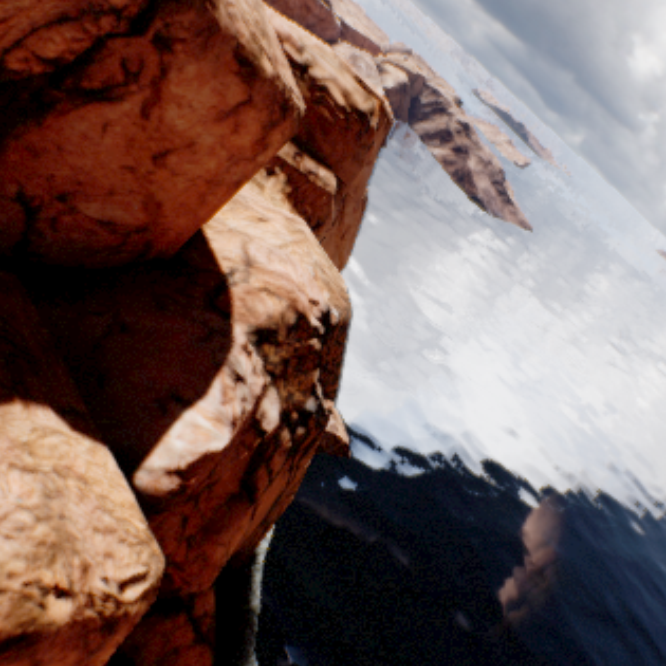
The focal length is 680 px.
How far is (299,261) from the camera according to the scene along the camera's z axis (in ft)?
92.7

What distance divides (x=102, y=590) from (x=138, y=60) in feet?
43.0

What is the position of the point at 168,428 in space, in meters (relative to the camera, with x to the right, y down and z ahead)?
(-4.74, 2.76, 20.36)

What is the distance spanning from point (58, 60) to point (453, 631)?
39.7 m

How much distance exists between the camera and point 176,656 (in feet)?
82.0

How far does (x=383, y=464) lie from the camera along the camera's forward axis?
169 feet

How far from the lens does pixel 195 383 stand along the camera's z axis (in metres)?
21.8

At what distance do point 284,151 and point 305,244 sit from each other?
437 inches

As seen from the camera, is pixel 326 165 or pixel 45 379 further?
pixel 326 165

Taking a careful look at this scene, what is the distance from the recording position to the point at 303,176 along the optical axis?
3899 centimetres

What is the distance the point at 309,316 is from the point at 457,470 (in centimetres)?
3538

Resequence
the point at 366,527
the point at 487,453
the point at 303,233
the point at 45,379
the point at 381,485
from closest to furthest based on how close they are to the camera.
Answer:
the point at 45,379 < the point at 303,233 < the point at 366,527 < the point at 381,485 < the point at 487,453

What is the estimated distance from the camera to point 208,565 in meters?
23.4

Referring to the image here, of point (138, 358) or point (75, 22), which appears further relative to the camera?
point (138, 358)

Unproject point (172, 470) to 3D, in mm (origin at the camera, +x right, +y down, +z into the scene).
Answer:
(-4474, 3877, 19740)

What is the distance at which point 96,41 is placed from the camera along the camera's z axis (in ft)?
53.2

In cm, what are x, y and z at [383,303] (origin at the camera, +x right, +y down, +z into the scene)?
(571, -326, 7228)

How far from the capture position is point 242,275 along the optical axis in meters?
25.9

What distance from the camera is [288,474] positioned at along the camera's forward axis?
27831mm

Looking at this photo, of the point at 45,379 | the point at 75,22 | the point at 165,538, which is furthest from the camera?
the point at 165,538

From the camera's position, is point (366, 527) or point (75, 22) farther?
point (366, 527)

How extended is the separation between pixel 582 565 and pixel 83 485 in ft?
179

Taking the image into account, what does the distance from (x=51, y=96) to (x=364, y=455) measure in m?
37.5
